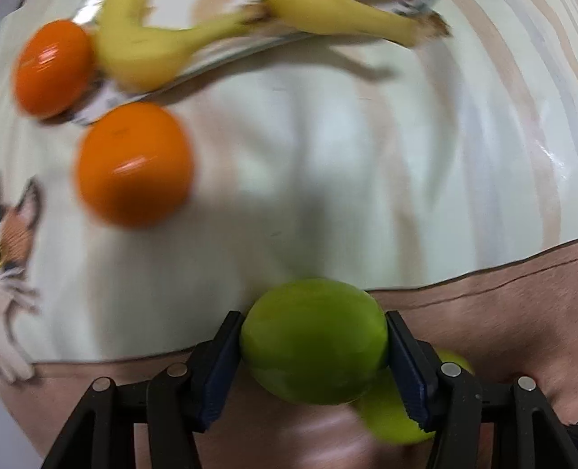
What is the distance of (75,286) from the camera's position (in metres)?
0.13

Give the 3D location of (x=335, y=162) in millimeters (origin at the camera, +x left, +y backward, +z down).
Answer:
(-22, -125, -34)

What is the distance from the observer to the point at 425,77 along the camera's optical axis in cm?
12.5

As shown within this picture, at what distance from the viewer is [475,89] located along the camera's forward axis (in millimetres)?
116

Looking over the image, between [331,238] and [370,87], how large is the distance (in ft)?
0.28

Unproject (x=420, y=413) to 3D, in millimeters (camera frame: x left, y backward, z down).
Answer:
(-38, -62, 53)

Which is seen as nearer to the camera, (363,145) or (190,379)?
(190,379)

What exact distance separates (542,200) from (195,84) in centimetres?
21.5

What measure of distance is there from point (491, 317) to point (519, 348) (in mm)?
44

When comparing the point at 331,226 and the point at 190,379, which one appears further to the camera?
the point at 331,226

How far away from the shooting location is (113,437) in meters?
0.05

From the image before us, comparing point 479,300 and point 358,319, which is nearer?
point 358,319

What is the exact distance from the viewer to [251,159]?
0.420 ft

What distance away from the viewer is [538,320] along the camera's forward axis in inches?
4.64

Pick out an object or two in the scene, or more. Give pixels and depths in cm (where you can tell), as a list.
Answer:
- orange (134,163)
- green apple (313,340): 8.6 cm
- plate (229,56)

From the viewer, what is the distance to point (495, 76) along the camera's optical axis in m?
0.11

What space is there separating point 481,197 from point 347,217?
78mm

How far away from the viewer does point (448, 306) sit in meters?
0.13
